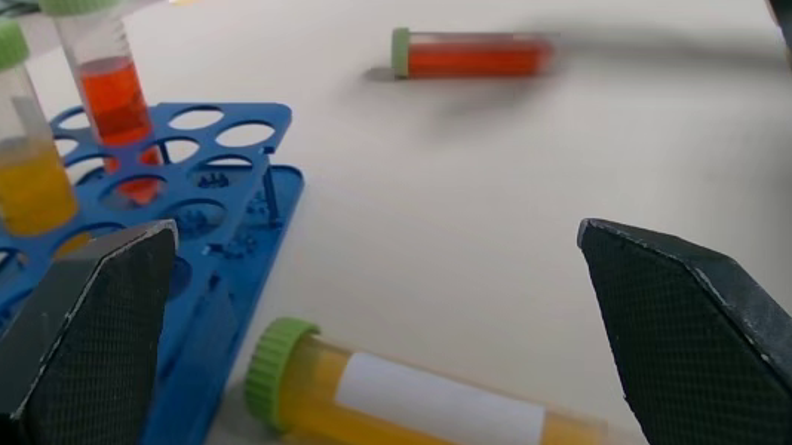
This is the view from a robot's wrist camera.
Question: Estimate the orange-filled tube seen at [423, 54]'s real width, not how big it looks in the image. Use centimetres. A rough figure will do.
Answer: around 3 centimetres

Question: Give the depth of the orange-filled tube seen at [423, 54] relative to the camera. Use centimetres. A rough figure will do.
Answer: around 41 centimetres

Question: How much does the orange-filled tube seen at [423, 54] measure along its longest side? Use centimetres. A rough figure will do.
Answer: around 11 centimetres

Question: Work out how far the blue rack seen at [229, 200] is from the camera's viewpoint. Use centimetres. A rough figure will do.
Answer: around 22 centimetres

